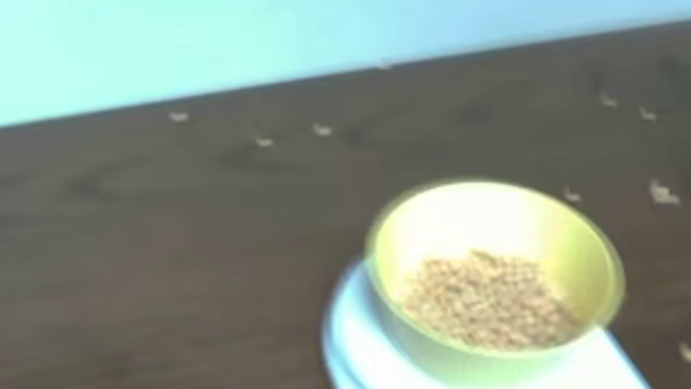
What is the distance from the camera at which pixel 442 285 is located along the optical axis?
0.368 m

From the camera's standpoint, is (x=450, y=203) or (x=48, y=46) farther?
(x=48, y=46)

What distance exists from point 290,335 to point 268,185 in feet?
0.476

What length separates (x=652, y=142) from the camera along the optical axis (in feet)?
1.875

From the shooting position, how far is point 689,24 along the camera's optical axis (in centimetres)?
75.4

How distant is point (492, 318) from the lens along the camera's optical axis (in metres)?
0.346

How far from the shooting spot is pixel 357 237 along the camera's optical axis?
47.4cm

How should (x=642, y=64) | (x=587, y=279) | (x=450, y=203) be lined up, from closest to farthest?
(x=587, y=279) < (x=450, y=203) < (x=642, y=64)

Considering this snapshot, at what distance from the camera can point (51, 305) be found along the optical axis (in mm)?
424

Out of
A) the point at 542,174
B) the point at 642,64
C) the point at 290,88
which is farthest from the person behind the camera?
the point at 642,64

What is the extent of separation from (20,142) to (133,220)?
14.2 centimetres

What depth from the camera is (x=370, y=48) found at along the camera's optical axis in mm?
653

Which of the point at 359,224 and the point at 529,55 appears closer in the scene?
the point at 359,224

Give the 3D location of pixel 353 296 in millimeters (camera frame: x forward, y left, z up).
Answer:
(377, -4, -55)

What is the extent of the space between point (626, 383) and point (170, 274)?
10.87 inches

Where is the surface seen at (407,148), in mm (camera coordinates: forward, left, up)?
(560, -49, 35)

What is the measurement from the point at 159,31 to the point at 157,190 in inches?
5.58

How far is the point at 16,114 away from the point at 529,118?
415 millimetres

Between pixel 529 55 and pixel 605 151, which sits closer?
pixel 605 151

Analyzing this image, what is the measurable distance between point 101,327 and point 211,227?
4.11 inches

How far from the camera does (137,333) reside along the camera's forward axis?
1.331 feet

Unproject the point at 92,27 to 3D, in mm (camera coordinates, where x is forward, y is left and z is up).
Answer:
(560, 191, 125)

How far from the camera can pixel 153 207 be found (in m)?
0.497
